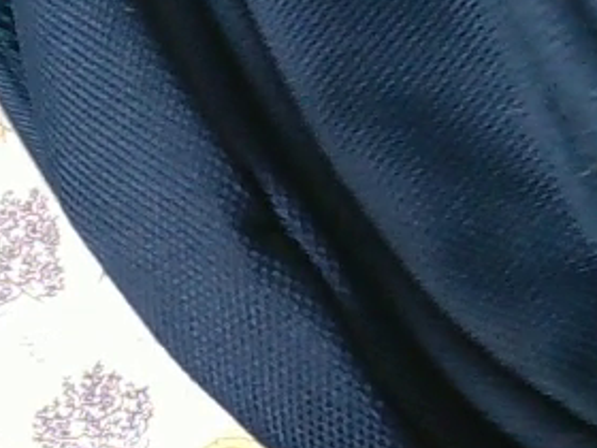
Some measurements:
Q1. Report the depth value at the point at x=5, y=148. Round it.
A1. 13 in

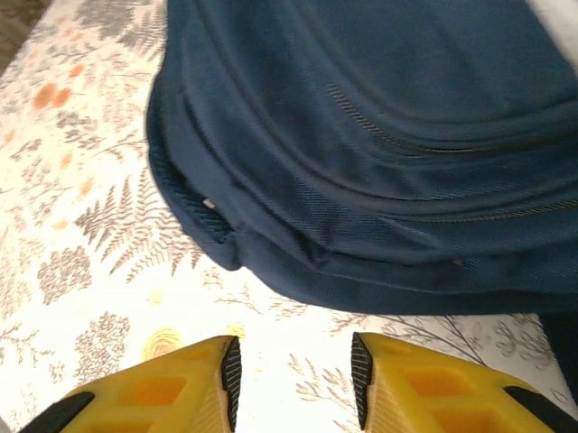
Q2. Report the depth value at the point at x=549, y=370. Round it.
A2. 6 in

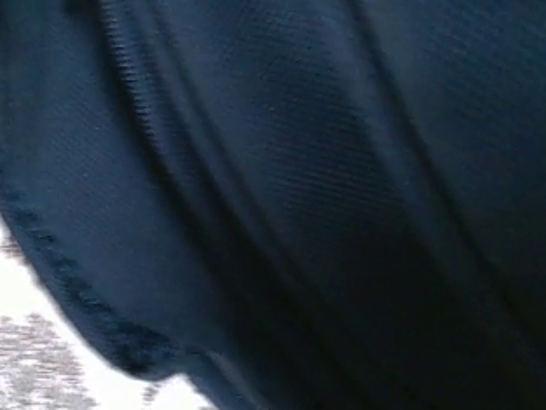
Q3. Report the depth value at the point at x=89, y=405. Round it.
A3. 8 in

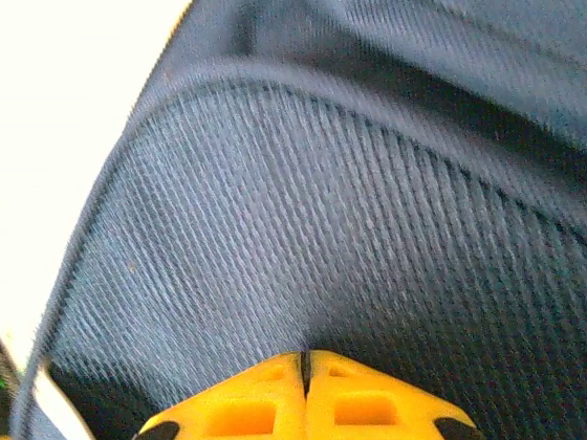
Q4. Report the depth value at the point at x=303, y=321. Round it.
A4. 4 in

